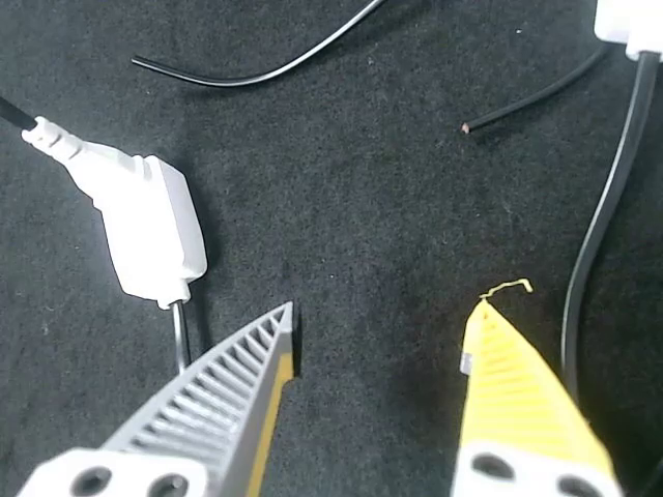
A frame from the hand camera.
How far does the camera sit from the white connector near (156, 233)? 6.6 inches
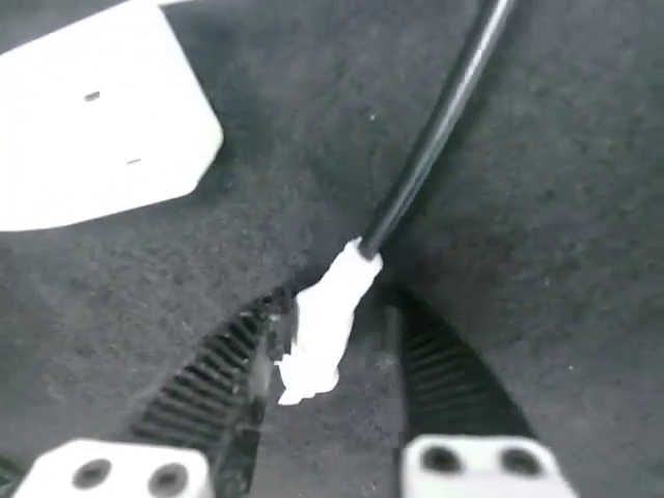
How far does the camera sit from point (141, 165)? 3.4 inches
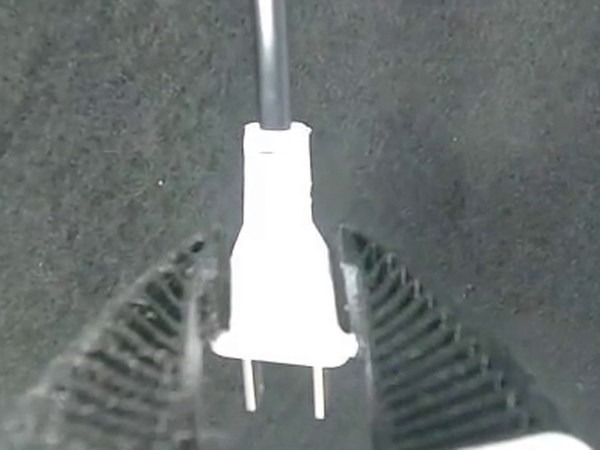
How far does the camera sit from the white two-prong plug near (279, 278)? 4.9 inches
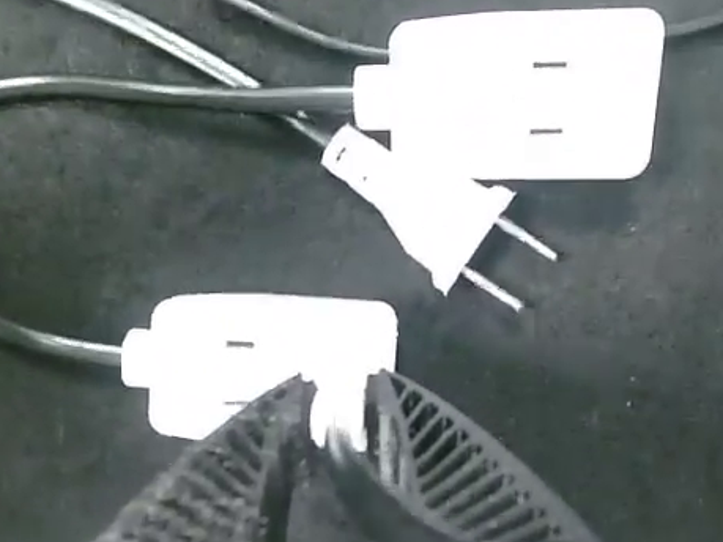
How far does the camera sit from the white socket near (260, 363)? 5.3 inches
